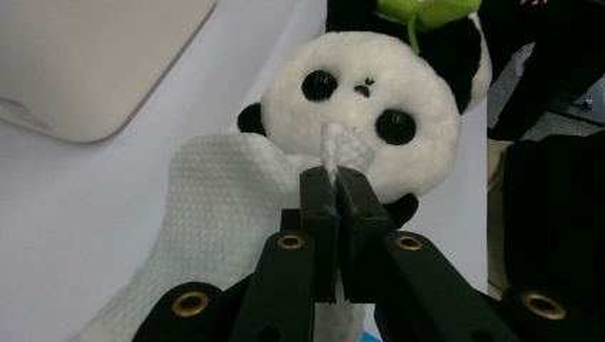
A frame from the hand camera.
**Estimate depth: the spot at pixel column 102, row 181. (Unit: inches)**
about 9.9 inches

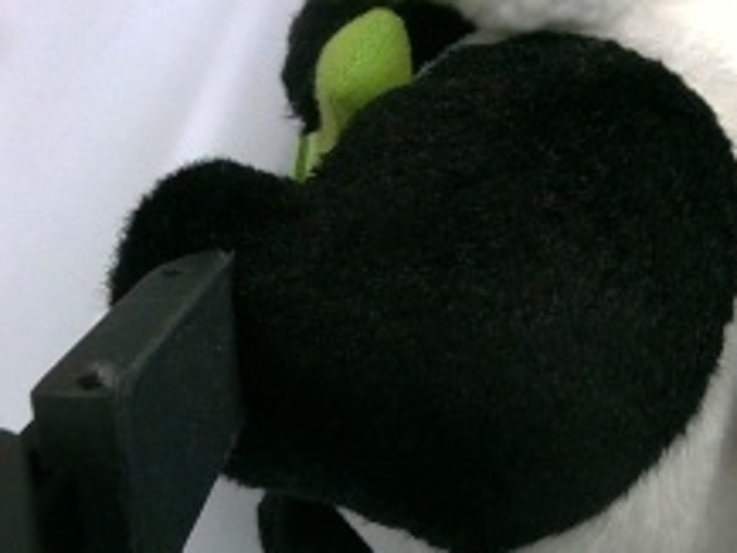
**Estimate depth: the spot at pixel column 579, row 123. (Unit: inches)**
about 4.1 inches

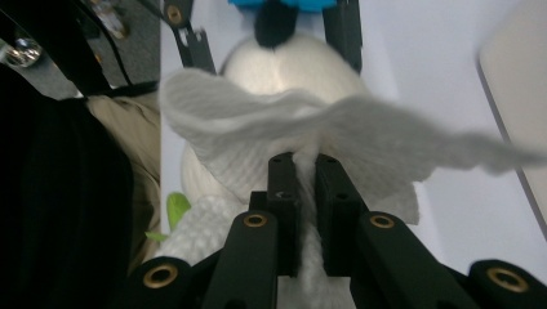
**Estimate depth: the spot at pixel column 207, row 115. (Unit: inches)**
about 4.6 inches

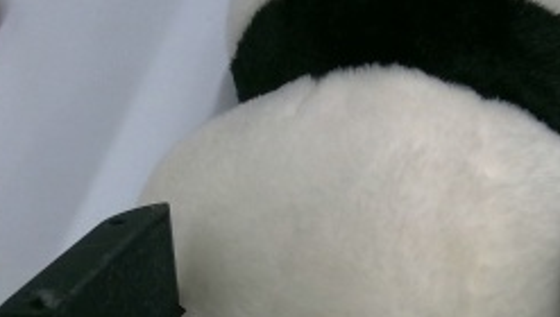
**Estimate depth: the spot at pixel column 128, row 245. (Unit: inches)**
about 3.2 inches

